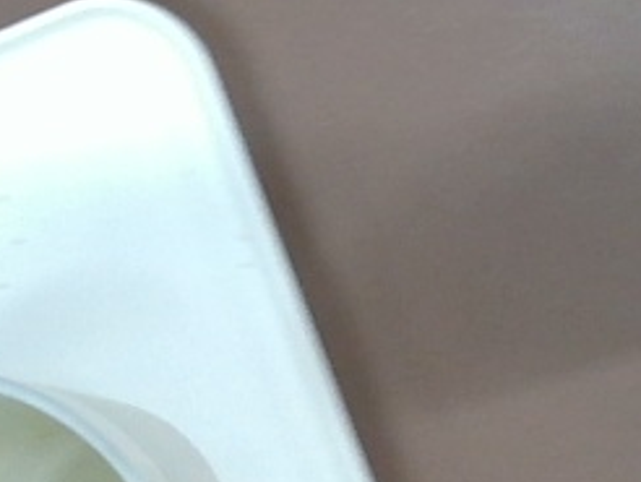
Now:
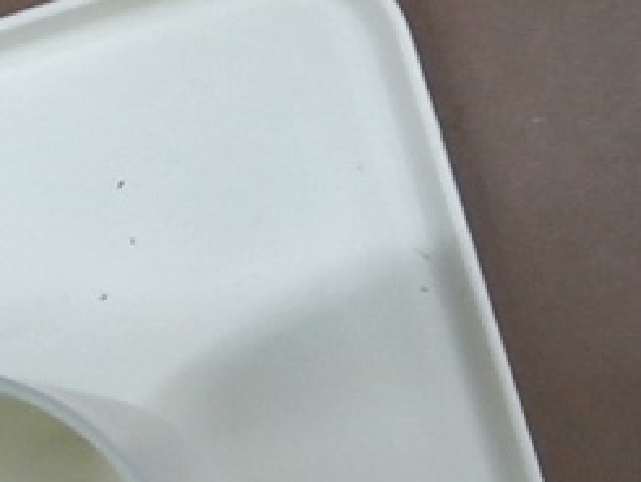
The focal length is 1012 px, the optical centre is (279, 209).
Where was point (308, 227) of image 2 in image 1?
[152, 221]
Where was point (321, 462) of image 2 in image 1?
[179, 399]
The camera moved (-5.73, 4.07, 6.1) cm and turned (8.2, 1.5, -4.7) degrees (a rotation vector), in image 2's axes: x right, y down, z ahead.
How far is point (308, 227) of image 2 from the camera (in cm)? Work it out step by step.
In image 1: (152, 221)
Lens distortion: small
Without the rotation = (152, 221) rotated by (-8.2, -1.5, 4.7) degrees = (117, 355)
Shift in x = 117 - 308 = -191 px
Pixels from centre = 117 - 279 = -162 px
Depth = (focal length * move right - pixels from centre * move ahead) / shift = (1012 * (-5.73) - (-162) * 6.1) / (-191) = (-5798.76 - (-988.2)) / (-191) = -4810.56 / (-191) = 25.2 cm
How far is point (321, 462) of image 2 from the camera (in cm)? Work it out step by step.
In image 1: (179, 399)
Lens distortion: small
Without the rotation = (179, 399) rotated by (-8.2, -1.5, 4.7) degrees = (126, 544)
Shift in x = 126 - 321 = -195 px
Pixels from centre = 126 - 279 = -153 px
Depth = (focal length * move right - pixels from centre * move ahead) / shift = (1012 * (-5.73) - (-153) * 6.1) / (-195) = (-5798.76 - (-933.3)) / (-195) = -4865.46 / (-195) = 25.0 cm
